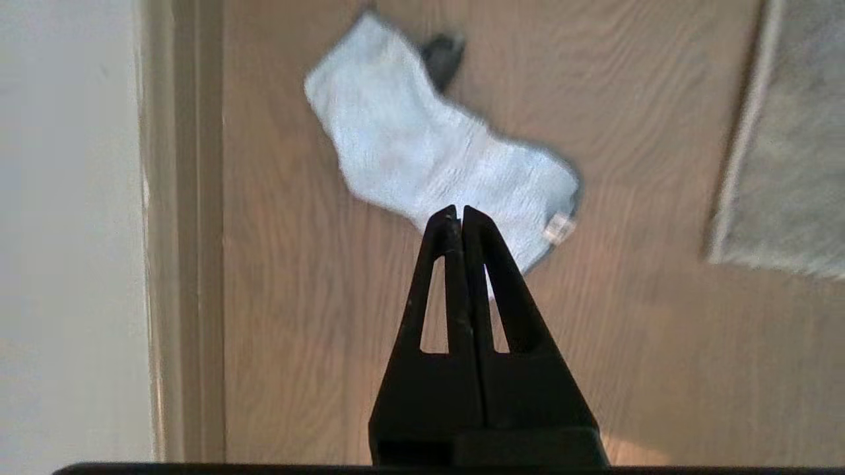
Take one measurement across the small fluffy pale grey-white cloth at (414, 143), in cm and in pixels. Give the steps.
Physical span ≈ 22.1 cm
Endpoints: (316, 66), (549, 248)
Span in the image = √((549 − 316)² + (248 − 66)²) = 296 px
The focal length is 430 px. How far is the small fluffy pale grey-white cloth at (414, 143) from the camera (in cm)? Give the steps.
Distance from the camera = focal length × physical span ÷ span in the image = 430 × 22.1 ÷ 296 = 32.1 cm
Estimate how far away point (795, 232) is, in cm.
31.2
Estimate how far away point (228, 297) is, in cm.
38.5
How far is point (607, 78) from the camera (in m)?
0.308
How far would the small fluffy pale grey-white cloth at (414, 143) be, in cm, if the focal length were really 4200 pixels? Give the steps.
Distance from the camera = focal length × physical span ÷ span in the image = 4200 × 22.1 ÷ 296 = 313.6 cm
